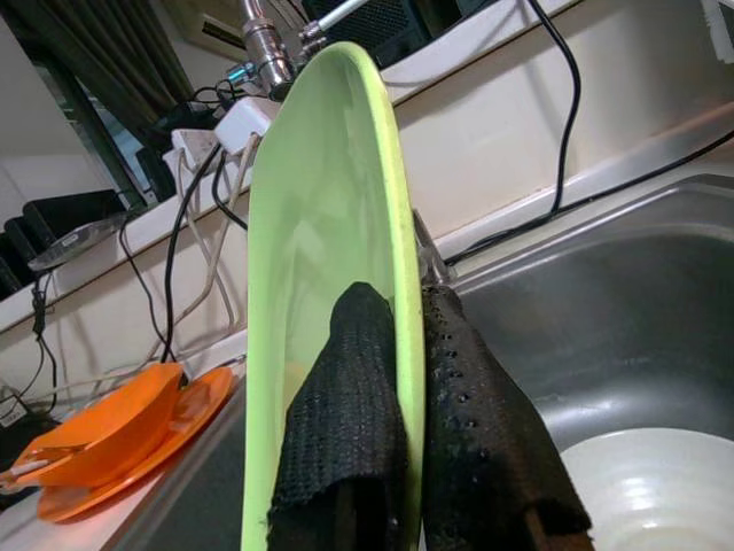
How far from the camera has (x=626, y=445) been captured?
0.374 meters

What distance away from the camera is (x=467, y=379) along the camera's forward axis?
6.5 centimetres

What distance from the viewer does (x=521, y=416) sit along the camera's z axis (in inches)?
2.42

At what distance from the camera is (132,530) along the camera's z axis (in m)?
0.355

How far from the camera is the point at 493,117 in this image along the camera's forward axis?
528mm

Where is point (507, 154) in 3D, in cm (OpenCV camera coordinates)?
(16.5, -13.6, 53.8)

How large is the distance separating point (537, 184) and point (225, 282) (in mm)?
434

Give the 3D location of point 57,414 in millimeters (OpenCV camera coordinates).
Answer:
(-523, 244, 767)

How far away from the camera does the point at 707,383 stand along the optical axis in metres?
0.384

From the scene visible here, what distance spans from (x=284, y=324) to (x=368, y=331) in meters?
0.163

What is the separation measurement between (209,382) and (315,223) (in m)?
0.454

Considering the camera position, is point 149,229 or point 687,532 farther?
point 149,229

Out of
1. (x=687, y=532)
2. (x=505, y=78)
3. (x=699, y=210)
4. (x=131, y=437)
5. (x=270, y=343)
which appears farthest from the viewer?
(x=505, y=78)

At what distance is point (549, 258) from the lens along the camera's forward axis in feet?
1.482

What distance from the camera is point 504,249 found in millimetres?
523

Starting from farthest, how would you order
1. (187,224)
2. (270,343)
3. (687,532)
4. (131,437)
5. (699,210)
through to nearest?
(187,224), (131,437), (699,210), (687,532), (270,343)

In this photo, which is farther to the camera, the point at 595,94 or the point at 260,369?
the point at 595,94

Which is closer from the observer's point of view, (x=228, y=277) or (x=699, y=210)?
(x=699, y=210)

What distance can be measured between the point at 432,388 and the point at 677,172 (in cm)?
52.3

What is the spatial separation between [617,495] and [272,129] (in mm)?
352

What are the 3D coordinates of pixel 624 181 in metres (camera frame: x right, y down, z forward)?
(0.286, -0.098, 0.508)

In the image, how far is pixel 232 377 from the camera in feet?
1.803

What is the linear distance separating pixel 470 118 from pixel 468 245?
0.149m
